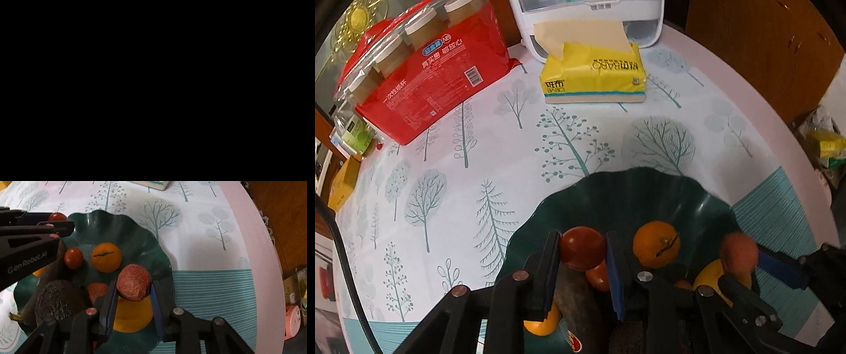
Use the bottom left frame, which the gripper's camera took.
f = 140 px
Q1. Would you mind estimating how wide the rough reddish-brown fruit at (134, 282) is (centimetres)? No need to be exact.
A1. About 3cm across.

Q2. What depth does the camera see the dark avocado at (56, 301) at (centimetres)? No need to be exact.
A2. 11cm or so.

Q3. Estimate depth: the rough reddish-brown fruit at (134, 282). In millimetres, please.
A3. Maybe 103mm.

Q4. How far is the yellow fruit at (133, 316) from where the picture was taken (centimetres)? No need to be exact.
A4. Its depth is about 12cm.

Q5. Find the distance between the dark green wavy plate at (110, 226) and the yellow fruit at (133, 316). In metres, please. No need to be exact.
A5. About 0.14m apart.

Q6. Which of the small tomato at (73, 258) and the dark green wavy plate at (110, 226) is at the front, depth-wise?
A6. The small tomato.

